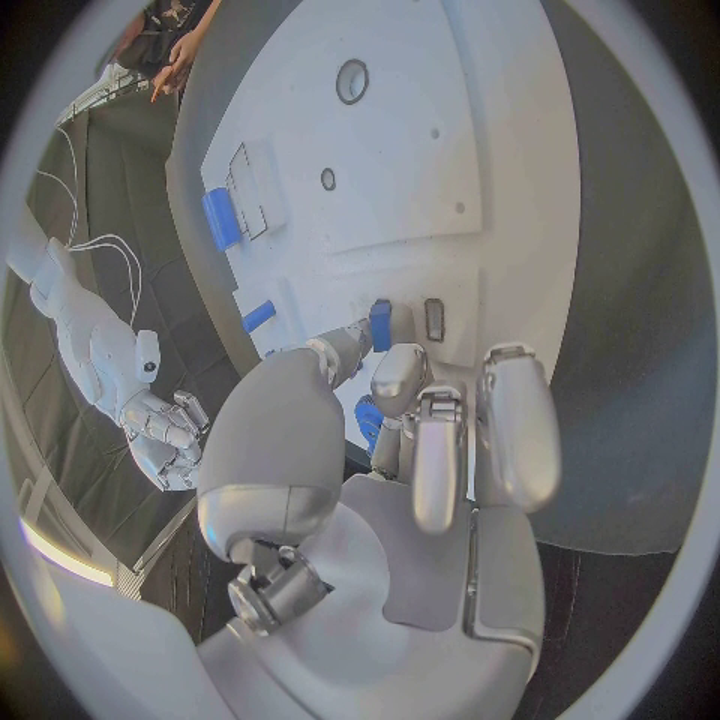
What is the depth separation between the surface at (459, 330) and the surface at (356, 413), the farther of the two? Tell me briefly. I'd say 113 millimeters.
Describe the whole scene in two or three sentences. A metallic grey robot hand fills the lower middle of the view, with its fingers over a white surface that has holes and blue pieces on it. Another white robot arm and hand is at the left, near some thin white cables and dark fabric. Part of a person's arm and hand can be seen at the top left.
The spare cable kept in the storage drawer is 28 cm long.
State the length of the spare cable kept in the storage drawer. The spare cable is 28 cm long.
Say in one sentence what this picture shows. A silver-grey robot hand reaches over a white surface with holes and several blue pieces on it, seen through a round wide-angle view.
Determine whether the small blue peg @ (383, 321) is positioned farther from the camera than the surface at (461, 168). yes
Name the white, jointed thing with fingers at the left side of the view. A robot arm and hand
